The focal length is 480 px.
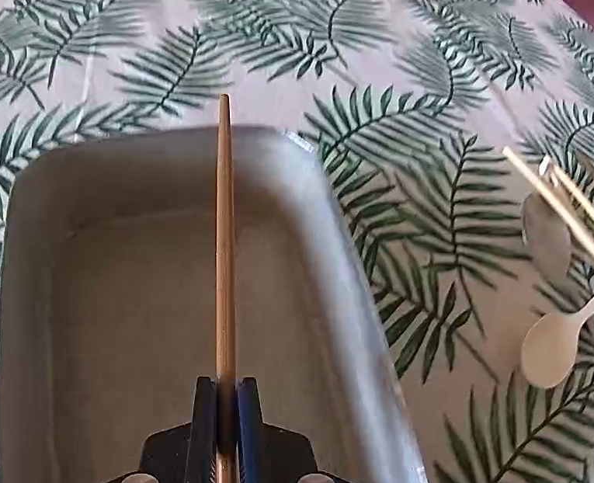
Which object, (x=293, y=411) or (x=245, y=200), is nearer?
(x=293, y=411)

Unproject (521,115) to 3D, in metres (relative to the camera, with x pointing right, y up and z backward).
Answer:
(0.181, 0.101, -0.343)

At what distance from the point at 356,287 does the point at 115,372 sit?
100 millimetres

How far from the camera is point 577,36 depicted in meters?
0.507

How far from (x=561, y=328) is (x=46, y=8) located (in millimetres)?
437

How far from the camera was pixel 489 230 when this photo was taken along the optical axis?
26.1cm

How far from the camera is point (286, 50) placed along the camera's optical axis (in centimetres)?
32.8

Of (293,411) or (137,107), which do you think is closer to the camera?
(293,411)

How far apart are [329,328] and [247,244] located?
0.055 metres

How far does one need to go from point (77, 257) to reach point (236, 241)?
0.242ft

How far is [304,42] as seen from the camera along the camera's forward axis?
340 mm

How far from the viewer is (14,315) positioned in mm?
137

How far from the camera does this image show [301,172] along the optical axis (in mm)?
198

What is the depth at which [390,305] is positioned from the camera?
0.219 meters

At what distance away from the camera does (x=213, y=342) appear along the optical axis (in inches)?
7.52

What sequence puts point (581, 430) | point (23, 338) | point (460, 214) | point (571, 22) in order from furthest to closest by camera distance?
point (571, 22) > point (460, 214) > point (581, 430) > point (23, 338)

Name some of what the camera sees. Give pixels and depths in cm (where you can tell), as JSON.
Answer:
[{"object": "soft leaf-printed cloth", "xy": [150, 41], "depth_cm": 31.2}, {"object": "chopstick", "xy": [224, 243]}, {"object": "bin", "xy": [351, 290], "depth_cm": 16.7}, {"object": "matt grey tray", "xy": [316, 263]}]

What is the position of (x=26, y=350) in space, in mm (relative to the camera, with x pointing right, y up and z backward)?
(-94, -38, -145)
